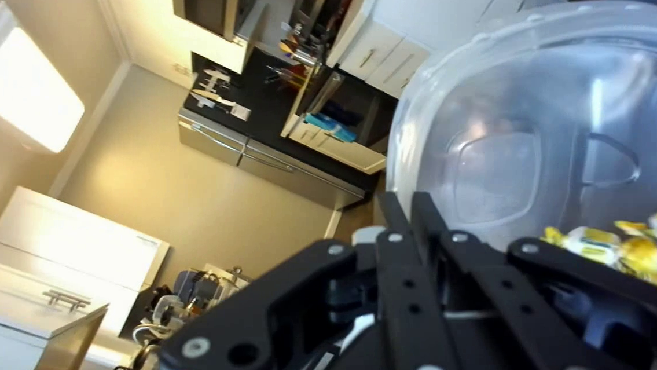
Range to the bowl located at x=497, y=175? A rough figure will do.
=> The bowl located at x=497, y=175 has a depth from the camera of 0.2 meters.
distance camera the surface at x=359, y=126
A rough figure will do.
=> The depth of the surface at x=359, y=126 is 2.7 meters.
the surface at x=206, y=154 vs the surface at x=212, y=80, which is further away
=> Between the surface at x=212, y=80 and the surface at x=206, y=154, the one that lies farther from the camera is the surface at x=206, y=154.
What's the range from the camera to the surface at x=485, y=205? A rough figure will do.
=> The surface at x=485, y=205 is at a depth of 0.2 meters.
How much distance separates the camera from the surface at x=154, y=208? A rough figure will do.
=> The depth of the surface at x=154, y=208 is 3.5 meters.
Does the camera see the surface at x=654, y=23 from a shorter distance than the surface at x=176, y=142?
=> Yes.
